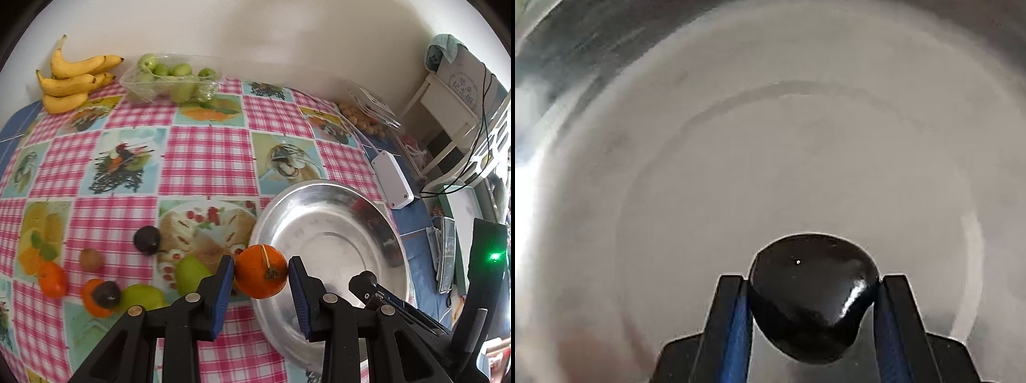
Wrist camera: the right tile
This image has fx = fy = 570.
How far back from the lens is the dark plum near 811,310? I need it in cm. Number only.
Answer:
11.1
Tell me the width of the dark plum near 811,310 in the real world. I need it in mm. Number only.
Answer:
26
